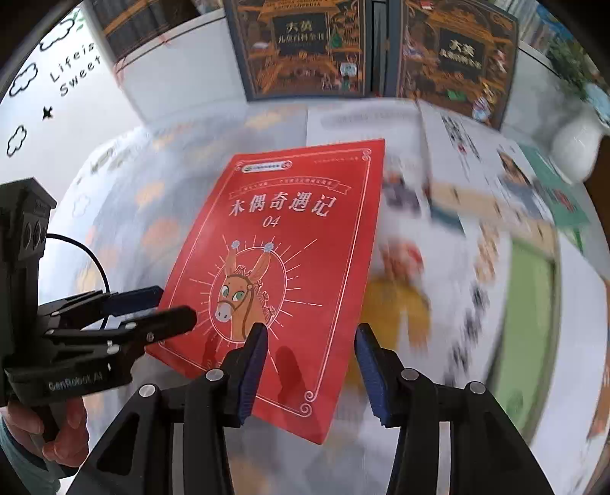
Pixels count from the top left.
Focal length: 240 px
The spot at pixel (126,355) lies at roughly 8.9 cm from the camera.
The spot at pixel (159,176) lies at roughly 25.0 cm from the camera.
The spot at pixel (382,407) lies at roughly 6.5 cm from the camera.
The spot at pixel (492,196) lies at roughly 14.6 cm from the camera.
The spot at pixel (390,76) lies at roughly 22.2 cm from the camera.
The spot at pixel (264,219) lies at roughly 16.1 cm from the camera.
